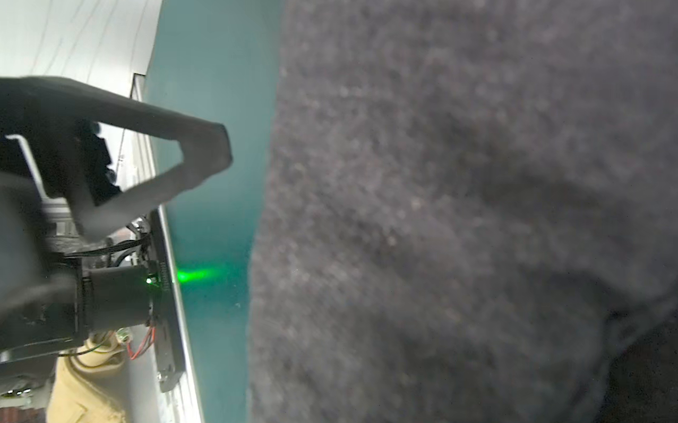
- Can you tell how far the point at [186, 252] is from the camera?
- 32.4 cm
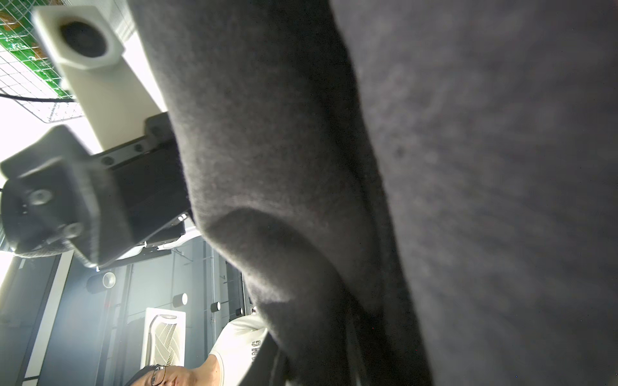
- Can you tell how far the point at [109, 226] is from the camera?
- 10.8 cm
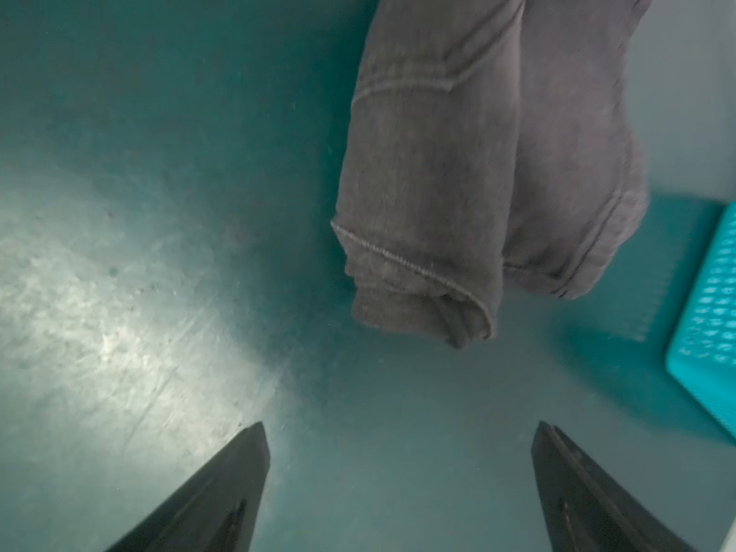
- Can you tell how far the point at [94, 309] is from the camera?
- 14.4 cm
